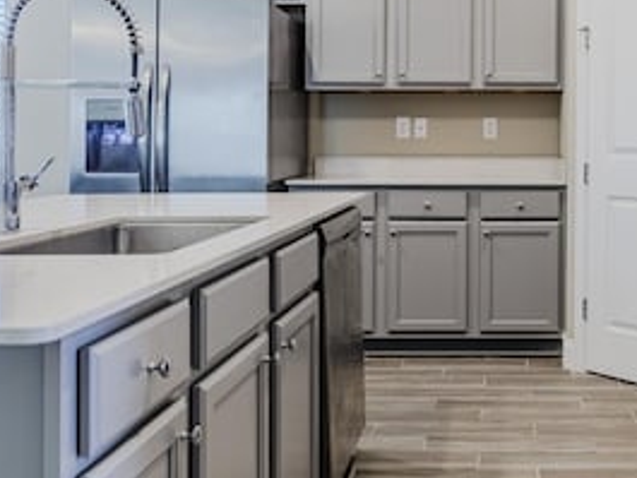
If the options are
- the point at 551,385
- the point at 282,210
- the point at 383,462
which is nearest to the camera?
the point at 282,210

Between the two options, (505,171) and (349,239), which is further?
(505,171)

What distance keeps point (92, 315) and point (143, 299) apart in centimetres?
15

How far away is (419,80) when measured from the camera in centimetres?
489

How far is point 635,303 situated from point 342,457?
5.87ft

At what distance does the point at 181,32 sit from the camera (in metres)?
4.51

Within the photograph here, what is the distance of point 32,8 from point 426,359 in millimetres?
3073

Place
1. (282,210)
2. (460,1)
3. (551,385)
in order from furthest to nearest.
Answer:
(460,1), (551,385), (282,210)

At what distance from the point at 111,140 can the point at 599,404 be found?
2603 millimetres

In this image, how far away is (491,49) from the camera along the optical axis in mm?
4783

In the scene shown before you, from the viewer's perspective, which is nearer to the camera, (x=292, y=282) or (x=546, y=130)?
(x=292, y=282)

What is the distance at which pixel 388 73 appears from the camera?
4.91 meters

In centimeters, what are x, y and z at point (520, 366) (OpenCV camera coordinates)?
(100, 63, 447)

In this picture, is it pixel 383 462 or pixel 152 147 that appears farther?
pixel 152 147

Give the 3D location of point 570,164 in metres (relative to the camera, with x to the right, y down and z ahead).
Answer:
(1.22, -0.36, 4.27)

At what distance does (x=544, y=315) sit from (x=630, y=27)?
1549 mm

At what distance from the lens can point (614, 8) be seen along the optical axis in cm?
391

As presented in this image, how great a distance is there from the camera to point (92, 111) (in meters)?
4.63

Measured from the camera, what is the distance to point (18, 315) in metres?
1.07

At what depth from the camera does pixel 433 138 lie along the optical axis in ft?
17.0

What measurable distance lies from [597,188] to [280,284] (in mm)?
2446

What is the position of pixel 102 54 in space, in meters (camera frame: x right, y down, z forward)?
(-1.03, -0.90, 4.58)

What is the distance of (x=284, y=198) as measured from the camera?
121 inches
